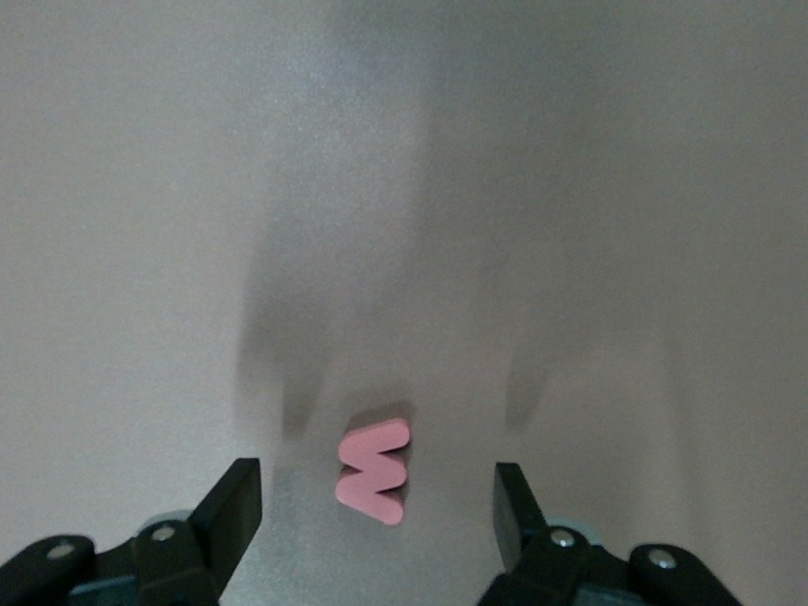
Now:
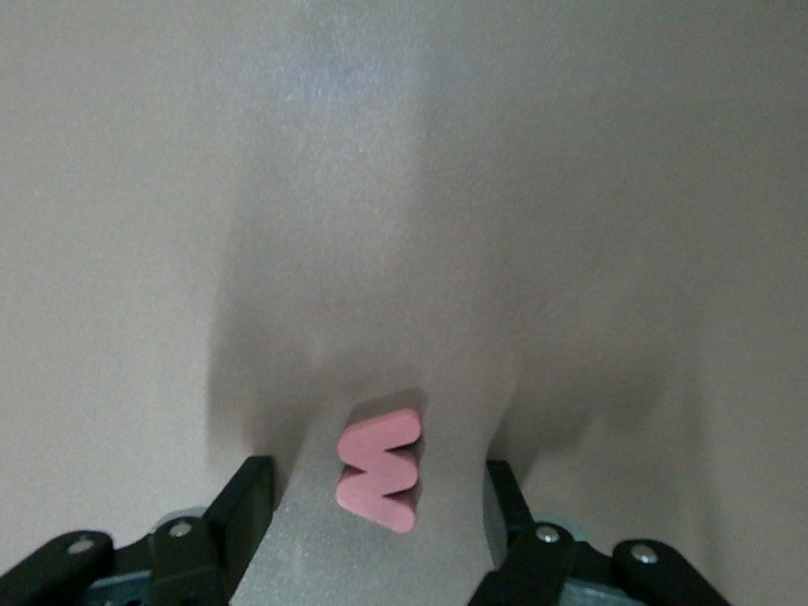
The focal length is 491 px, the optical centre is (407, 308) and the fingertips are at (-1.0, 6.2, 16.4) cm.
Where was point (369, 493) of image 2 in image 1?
[364, 489]
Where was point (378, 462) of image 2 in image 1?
[372, 463]
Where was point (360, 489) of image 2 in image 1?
[357, 486]
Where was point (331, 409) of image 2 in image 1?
[332, 417]
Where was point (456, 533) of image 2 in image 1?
[438, 526]
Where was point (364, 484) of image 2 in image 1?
[360, 482]
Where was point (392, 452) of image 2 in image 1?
[384, 454]
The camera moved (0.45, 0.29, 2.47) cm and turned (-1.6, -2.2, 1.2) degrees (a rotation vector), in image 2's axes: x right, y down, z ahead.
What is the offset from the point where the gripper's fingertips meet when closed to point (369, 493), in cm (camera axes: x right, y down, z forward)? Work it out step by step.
In image 1: (364, 489)
Lens distortion: small
Corrected for the turn = (364, 489) rotated by (1.6, 2.2, -1.2) degrees = (387, 474)
Disparity in y = 474 − 493 = -19 px
Pixels from centre = 474 − 308 = 166 px
Depth = (focal length × move down − pixels from centre × move ahead) / disparity = (491 × 0.29 − 166 × 2.47) / (-19) = (142.39 − 410.02) / (-19) = -267.63 / (-19) = 14.1 cm
Right of the camera = (x − centre x) × depth / focal length = (369 − 407) × 14.1 / 491 = -1.1 cm
Down from the camera = (y − centre y) × depth / focal length = (493 − 308) × 14.1 / 491 = 5.3 cm
Offset = (right, down, depth) − fingertips = (-1.1, 5.3, 14.1) − (-1.0, 6.2, 16.4) = (-0.1, -0.9, -2.3) cm
Between the fingers? maybe
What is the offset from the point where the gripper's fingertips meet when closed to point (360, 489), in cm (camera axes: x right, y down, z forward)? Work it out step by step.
In image 1: (357, 486)
Lens distortion: small
Corrected for the turn = (357, 486) rotated by (1.6, 2.2, -1.2) degrees = (380, 471)
Disparity in x = 380 − 360 = 20 px
Pixels from centre = 380 − 407 = -27 px
Depth = (focal length × move right − pixels from centre × move ahead) / disparity = (491 × 0.45 − (-27) × 2.47) / 20 = (220.95 − (-66.69)) / 20 = 287.64 / 20 = 14.4 cm
Right of the camera = (x − centre x) × depth / focal length = (360 − 407) × 14.4 / 491 = -1.4 cm
Down from the camera = (y − centre y) × depth / focal length = (489 − 308) × 14.4 / 491 = 5.3 cm
Offset = (right, down, depth) − fingertips = (-1.4, 5.3, 14.4) − (-1.0, 6.2, 16.4) = (-0.4, -0.9, -2.0) cm
Between the fingers? maybe
